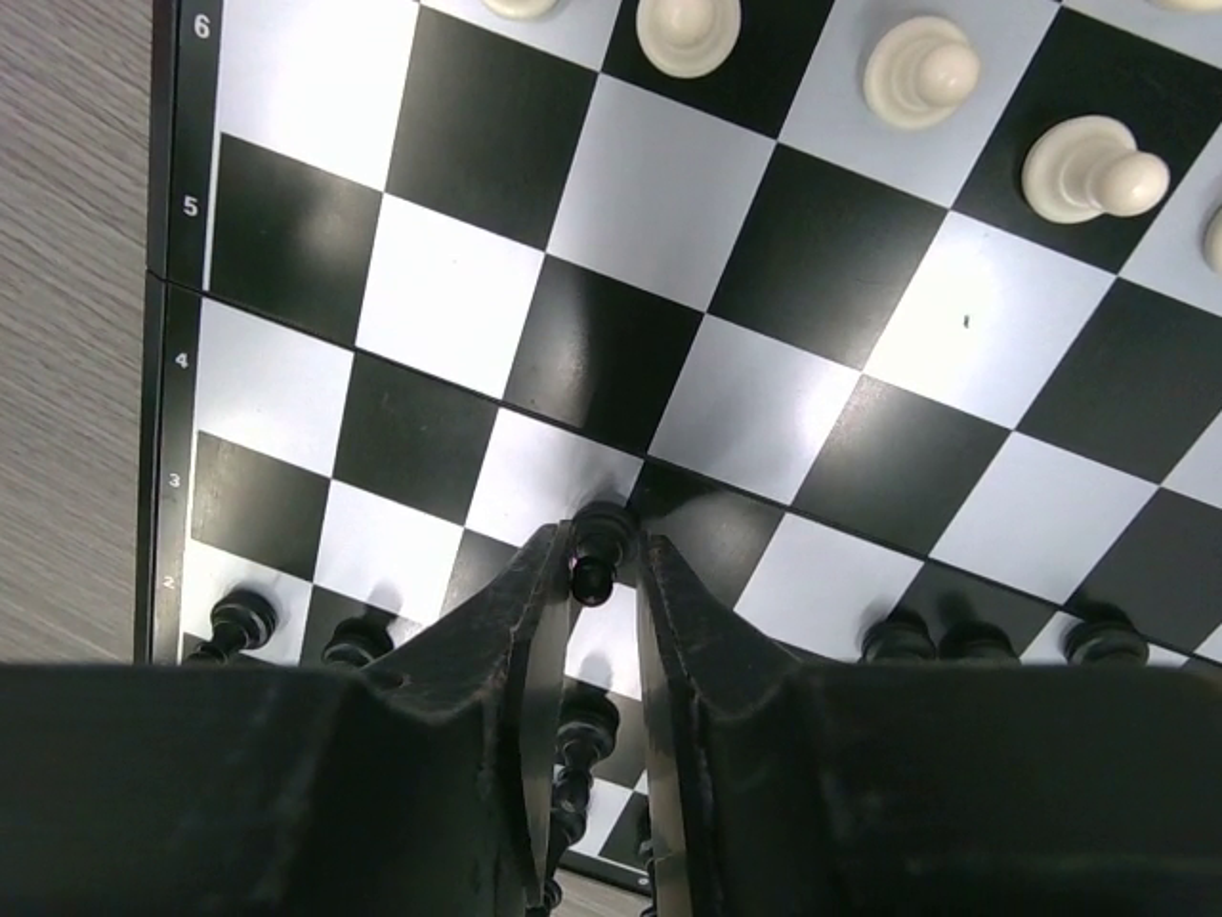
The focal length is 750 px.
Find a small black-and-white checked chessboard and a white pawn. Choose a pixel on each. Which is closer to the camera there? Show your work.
Small black-and-white checked chessboard: at (503, 276), depth ≈ 14.0 cm
White pawn: at (1089, 170), depth ≈ 10.7 cm
Depths: 10.7 < 14.0
Answer: white pawn
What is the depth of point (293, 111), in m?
0.131
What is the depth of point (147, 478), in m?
0.173
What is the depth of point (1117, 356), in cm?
13.2
